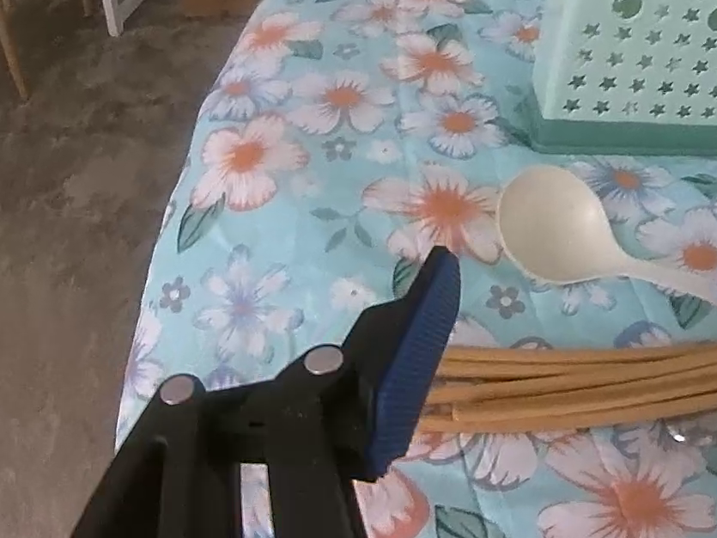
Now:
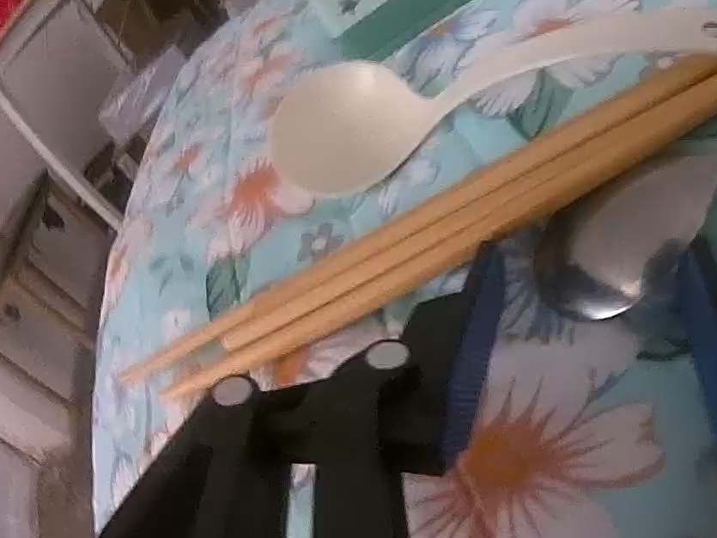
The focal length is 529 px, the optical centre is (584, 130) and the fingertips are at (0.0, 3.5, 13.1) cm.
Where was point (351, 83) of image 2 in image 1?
[583, 206]
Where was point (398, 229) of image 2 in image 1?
[607, 368]
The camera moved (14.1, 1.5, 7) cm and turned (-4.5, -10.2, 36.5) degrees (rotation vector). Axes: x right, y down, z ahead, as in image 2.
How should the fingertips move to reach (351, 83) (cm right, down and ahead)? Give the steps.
Match in image 1: (583, 206)
Lens distortion: significant, but it mostly cancels in the depth
With the camera's turn undone = (583, 206) rotated by (4.5, 10.2, -36.5) degrees = (705, 124)
Parallax in x = 705 - 351 = 354 px
Pixels from centre = 705 - 584 = 121 px
Depth = (focal length * move right - pixels from centre * move ahead) / parallax = (529 * 14.1 - 121 * 7) / 354 = (7458.9 - 847) / 354 = 6611.9 / 354 = 18.7 cm
Right of the camera: about -8.9 cm
Down from the camera: about -1.8 cm
From the fingertips = (right, down, depth) - fingertips = (-8.9, -1.8, 18.7) - (0.0, 3.5, 13.1) = (-8.9, -5.3, 5.6) cm
Between the fingers? no
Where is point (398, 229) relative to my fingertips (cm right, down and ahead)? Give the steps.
Match in image 1: (607, 368)
Lens distortion: significant, but it mostly cancels in the depth
With the camera's turn undone = (607, 368) rotated by (4.5, 10.2, -36.5) degrees = (823, 242)
Parallax in x = 823 - 398 = 425 px
Pixels from centre = 823 - 584 = 239 px
Depth = (focal length * move right - pixels from centre * move ahead) / parallax = (529 * 14.1 - 239 * 7) / 425 = (7458.9 - 1673) / 425 = 5785.9 / 425 = 13.6 cm
Right of the camera: about -5.1 cm
Down from the camera: about 2.7 cm
From the fingertips = (right, down, depth) - fingertips = (-5.1, 2.7, 13.6) - (0.0, 3.5, 13.1) = (-5.1, -0.8, 0.5) cm
Between the fingers? no
